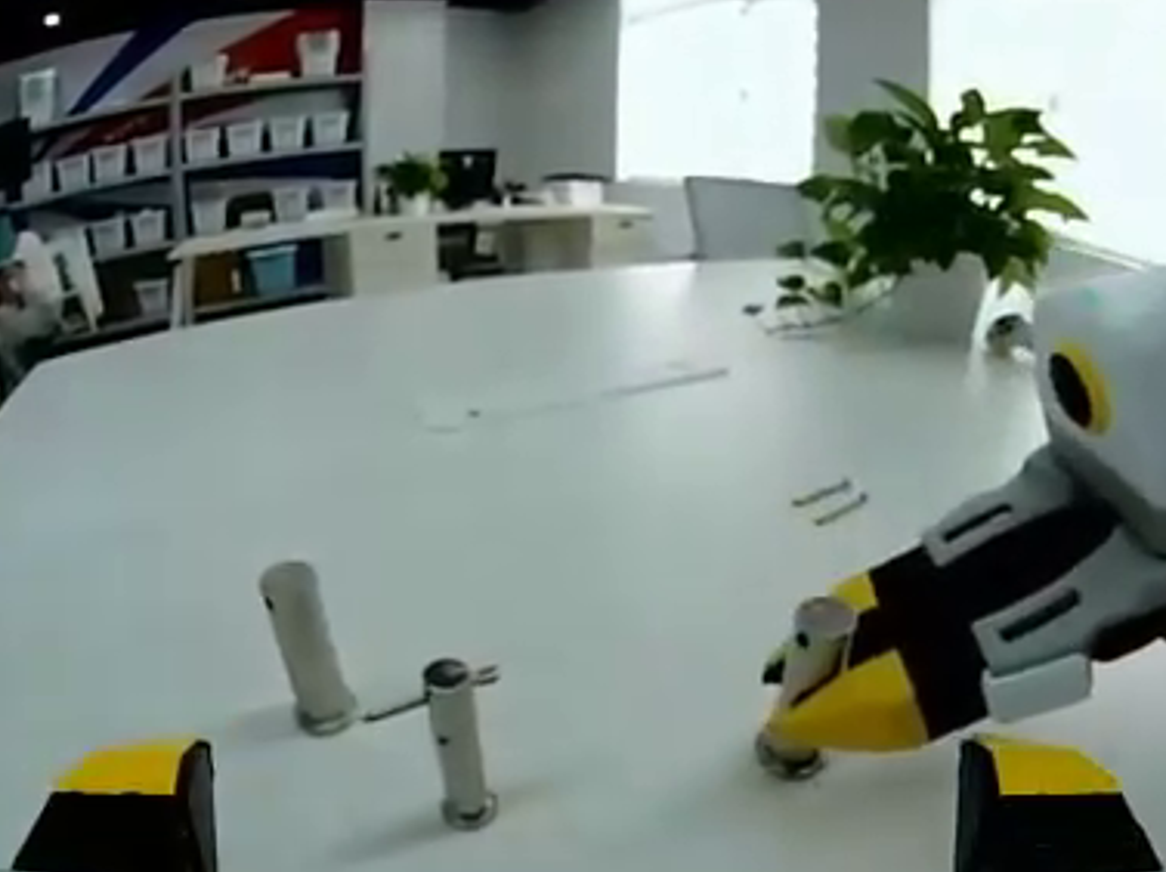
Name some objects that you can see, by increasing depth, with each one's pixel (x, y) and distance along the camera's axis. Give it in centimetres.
green potted plant: [929, 211]; 69.6 cm
white desk: [366, 255]; 264.7 cm
green potted plant: [412, 180]; 306.9 cm
white storage bin: [106, 236]; 378.0 cm
white storage bin: [202, 146]; 387.9 cm
white storage bin: [150, 227]; 392.7 cm
white storage bin: [242, 140]; 399.8 cm
white storage bin: [317, 51]; 403.6 cm
blue storage bin: [273, 270]; 426.5 cm
white storage bin: [329, 128]; 431.7 cm
white storage bin: [292, 202]; 437.6 cm

